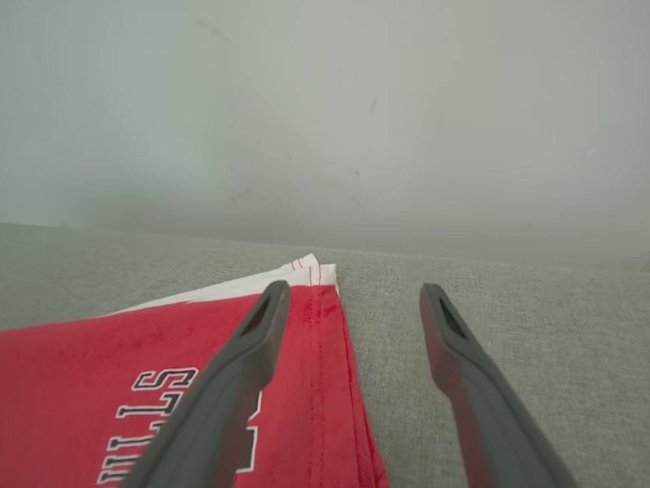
From the viewpoint of this shot, is the surface at column 175, row 25 under 80 cm away?
yes
How far away from the viewer does the surface at column 624, row 19 sit? (Unit: cm) A rough figure will do.
25 cm
How far is the surface at column 175, row 25 away from the surface at column 604, row 451? (Unit: cm) A rough figure will do.
50 cm
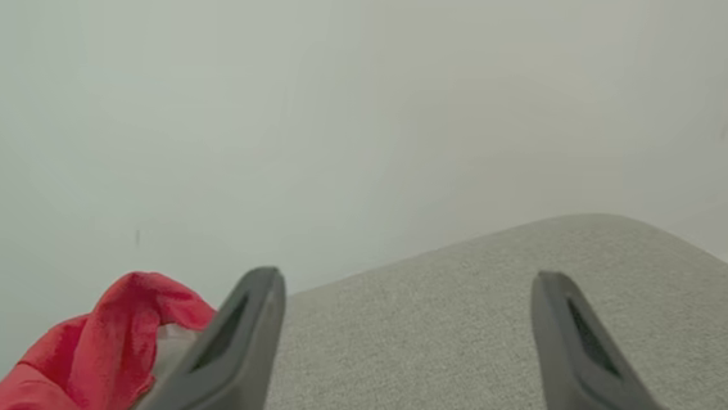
From the viewpoint of this shot, is the surface at column 216, row 366 under 4 cm away?
no
How far away from the viewer does the surface at column 536, row 171 sit? (Unit: cm) A rough figure will do.
75 cm
How far is the surface at column 460, row 35 away from the surface at column 73, row 292? (Unit: cm) A rough figure will do.
50 cm
